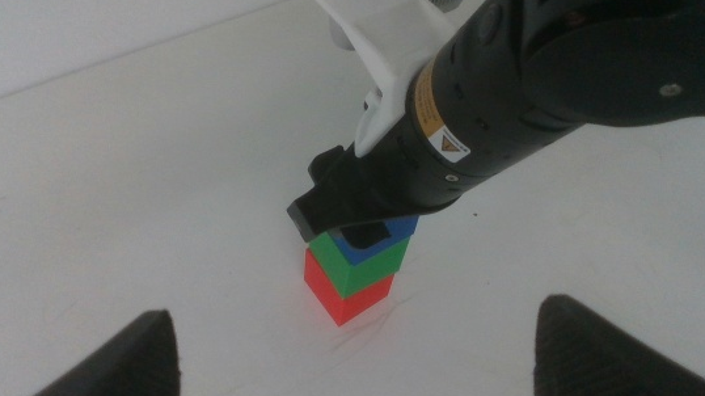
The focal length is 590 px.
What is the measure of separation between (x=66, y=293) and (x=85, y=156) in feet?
0.489

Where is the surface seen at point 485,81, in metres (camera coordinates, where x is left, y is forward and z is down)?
(-0.043, 0.194, -0.038)

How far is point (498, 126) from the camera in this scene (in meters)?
0.204

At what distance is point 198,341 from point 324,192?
0.727 ft

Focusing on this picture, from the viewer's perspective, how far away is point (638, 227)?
55.5cm

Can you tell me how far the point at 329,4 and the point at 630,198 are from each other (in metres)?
0.429

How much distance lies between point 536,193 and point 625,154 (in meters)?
0.113

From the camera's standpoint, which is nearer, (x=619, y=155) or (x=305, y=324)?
(x=305, y=324)

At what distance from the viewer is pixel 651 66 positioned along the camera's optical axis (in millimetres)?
166

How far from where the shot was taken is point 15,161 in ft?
1.819

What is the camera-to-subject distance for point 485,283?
0.513 metres

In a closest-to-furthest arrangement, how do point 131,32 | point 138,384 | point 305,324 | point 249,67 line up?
point 138,384
point 305,324
point 131,32
point 249,67

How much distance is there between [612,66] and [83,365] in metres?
0.150

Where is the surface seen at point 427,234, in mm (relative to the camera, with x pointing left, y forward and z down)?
(-69, 542, 33)

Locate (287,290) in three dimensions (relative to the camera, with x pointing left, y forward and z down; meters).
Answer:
(0.054, 0.496, 0.077)

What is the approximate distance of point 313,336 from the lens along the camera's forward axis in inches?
18.58

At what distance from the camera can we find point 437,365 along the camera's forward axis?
1.528 feet

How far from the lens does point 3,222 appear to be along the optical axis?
51.5cm

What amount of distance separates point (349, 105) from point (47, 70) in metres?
0.300

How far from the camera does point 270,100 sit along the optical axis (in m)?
0.636

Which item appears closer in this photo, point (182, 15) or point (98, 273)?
point (98, 273)

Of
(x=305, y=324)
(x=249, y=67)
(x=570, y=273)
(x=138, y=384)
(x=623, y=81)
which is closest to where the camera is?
(x=138, y=384)

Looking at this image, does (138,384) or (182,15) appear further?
(182,15)
